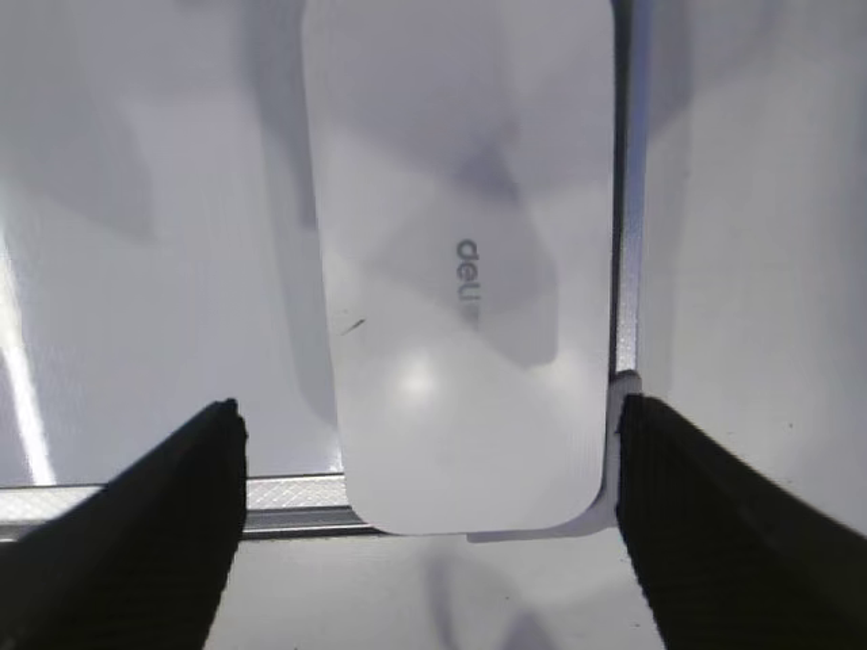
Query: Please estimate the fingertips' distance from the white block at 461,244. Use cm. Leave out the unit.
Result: 4.4
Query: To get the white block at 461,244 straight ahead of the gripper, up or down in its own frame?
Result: up
